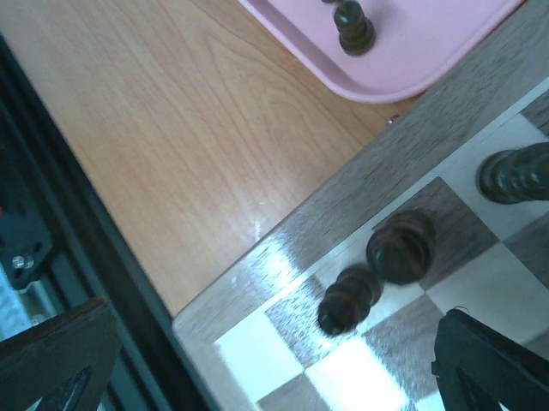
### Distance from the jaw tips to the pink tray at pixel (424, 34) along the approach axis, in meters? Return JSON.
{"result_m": 0.086}

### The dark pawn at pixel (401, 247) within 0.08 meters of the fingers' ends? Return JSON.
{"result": true}

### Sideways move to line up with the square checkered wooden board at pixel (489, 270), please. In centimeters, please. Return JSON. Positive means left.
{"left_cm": -7.1}

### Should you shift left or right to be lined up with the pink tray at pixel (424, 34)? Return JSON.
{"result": "right"}

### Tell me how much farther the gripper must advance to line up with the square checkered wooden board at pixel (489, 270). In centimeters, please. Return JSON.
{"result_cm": 2.2}

